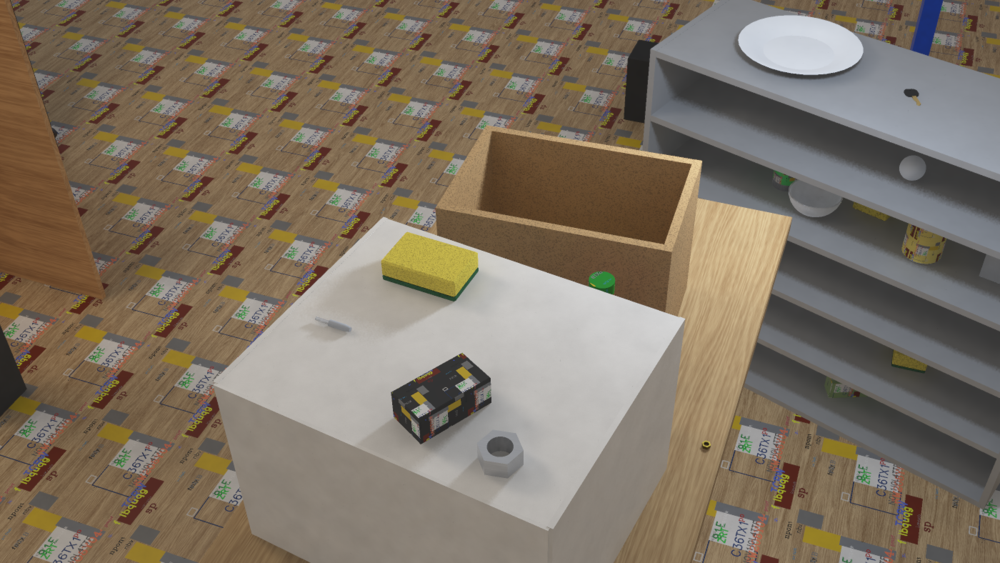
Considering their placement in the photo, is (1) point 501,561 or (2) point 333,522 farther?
(2) point 333,522

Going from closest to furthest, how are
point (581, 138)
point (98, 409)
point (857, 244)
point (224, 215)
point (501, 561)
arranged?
point (501, 561), point (857, 244), point (98, 409), point (224, 215), point (581, 138)

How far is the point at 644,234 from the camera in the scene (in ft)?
5.103

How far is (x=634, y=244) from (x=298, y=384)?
1.458ft

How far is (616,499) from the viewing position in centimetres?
116.7

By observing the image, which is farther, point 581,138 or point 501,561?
point 581,138

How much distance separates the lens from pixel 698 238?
5.550 ft

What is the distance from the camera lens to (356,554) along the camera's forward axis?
3.899 feet

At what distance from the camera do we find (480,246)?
4.628 ft

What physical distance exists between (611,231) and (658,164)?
0.449ft

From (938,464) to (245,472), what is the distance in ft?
5.437

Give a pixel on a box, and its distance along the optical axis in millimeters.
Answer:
(441, 397), 1059 millimeters

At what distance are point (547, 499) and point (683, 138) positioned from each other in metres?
1.582

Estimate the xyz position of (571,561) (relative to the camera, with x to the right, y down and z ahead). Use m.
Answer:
(0.069, 0.272, 1.077)

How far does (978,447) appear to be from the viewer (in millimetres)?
2187

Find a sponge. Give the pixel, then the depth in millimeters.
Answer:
(430, 266), 1222 millimeters

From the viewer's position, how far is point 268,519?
124.3 centimetres

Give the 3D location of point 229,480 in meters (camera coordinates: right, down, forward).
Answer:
(-0.571, 0.420, 2.349)

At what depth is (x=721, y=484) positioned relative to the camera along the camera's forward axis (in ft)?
7.619
